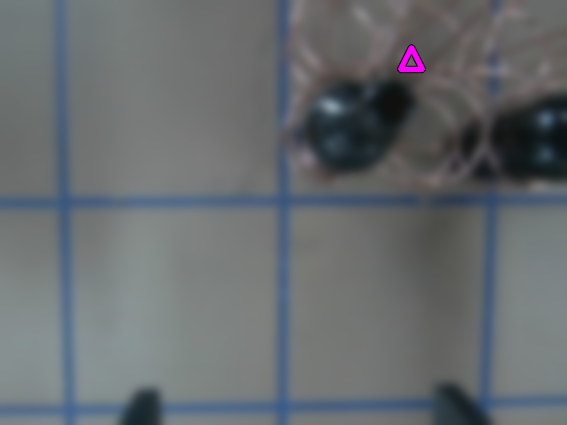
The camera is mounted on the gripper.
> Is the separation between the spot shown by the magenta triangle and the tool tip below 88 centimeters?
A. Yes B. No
A. Yes
